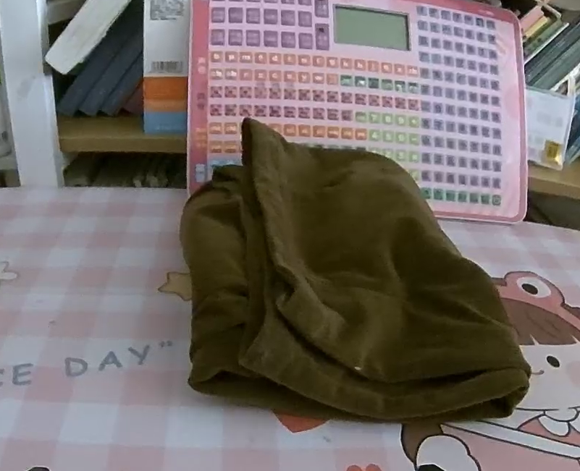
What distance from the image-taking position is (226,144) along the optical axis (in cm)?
44.1

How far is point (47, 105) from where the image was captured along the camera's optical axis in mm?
446

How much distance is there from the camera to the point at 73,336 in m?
0.29

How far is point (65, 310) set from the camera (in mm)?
312

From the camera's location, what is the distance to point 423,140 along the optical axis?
46.9 centimetres

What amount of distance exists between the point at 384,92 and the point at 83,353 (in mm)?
329

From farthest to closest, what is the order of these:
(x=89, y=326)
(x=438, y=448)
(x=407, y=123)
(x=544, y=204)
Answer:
1. (x=544, y=204)
2. (x=407, y=123)
3. (x=89, y=326)
4. (x=438, y=448)

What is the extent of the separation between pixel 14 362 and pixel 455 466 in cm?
24.1

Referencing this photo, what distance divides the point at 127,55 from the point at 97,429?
0.39 metres

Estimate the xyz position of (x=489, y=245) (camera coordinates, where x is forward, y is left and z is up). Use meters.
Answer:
(0.447, -0.171, -0.004)

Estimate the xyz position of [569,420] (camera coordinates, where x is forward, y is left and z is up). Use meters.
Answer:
(0.270, -0.164, -0.098)

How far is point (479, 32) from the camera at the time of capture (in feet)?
1.56

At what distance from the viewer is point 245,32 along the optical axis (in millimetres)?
442

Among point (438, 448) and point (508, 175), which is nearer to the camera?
point (438, 448)

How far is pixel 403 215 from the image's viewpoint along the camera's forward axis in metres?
0.33

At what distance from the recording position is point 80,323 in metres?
0.30

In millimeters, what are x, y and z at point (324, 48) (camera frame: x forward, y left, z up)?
(453, -32, 164)

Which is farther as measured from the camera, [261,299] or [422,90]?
[422,90]

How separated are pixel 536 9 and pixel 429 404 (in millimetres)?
457

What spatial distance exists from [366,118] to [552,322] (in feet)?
0.74

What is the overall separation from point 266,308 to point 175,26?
0.31 meters

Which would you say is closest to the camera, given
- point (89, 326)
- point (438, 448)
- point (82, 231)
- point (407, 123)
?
point (438, 448)
